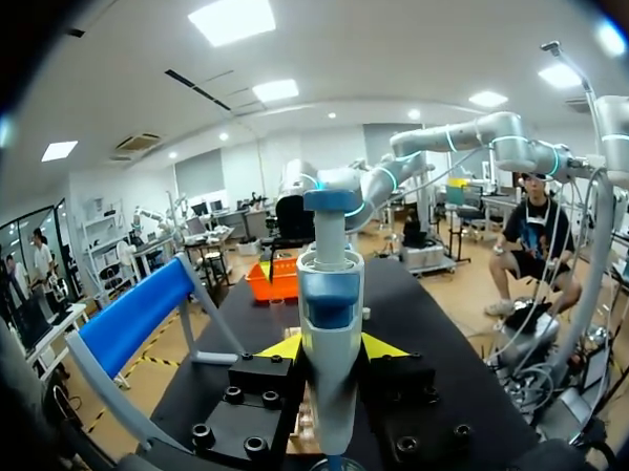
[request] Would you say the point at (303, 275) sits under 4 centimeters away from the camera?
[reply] No
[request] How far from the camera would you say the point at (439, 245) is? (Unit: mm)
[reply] Approximately 2242 millimeters
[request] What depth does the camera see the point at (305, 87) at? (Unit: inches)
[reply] Approximately 112 inches
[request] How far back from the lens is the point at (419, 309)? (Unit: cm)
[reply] Approximately 54 centimeters
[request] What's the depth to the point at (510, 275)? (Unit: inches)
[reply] Approximately 75 inches
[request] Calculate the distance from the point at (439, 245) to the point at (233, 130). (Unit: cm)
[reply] Approximately 427 centimeters
